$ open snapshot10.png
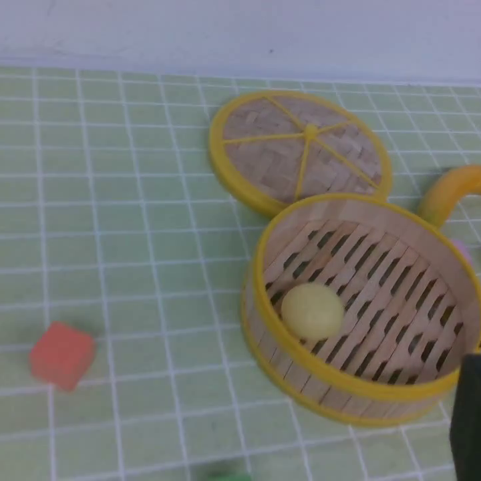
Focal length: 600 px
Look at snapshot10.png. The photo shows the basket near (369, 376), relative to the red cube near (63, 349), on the right.
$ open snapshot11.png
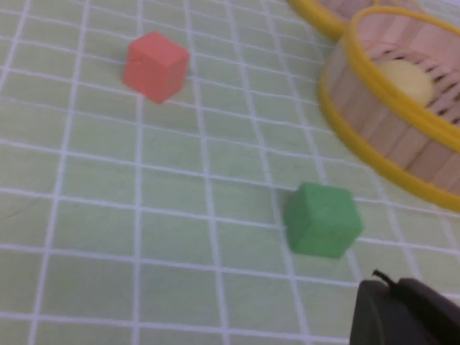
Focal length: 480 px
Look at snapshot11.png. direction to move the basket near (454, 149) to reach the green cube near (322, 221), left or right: left
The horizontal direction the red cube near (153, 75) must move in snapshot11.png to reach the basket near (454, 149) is right.
